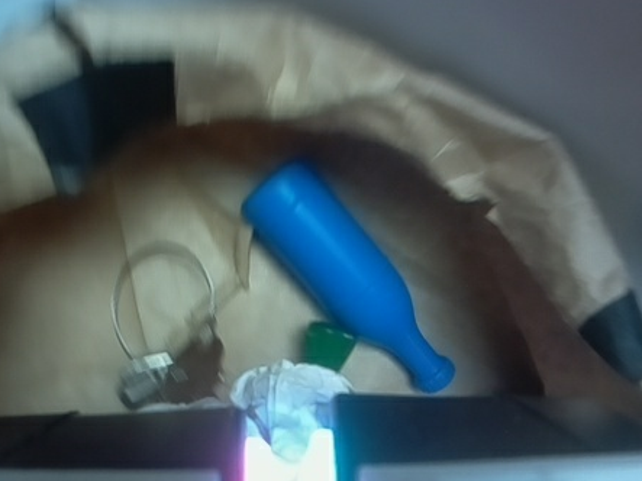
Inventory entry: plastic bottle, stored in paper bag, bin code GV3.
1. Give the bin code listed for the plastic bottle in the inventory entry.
The bin code listed is GV3.
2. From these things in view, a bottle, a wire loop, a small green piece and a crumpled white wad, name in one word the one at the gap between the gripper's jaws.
Wad
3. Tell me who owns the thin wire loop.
Can't tell from the photo.
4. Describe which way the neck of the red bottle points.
The bottle is blue, not red.
5. Tell me if the clip @ (161, 309) is nearer to the camera than 0.083 m. Return a boolean.
False
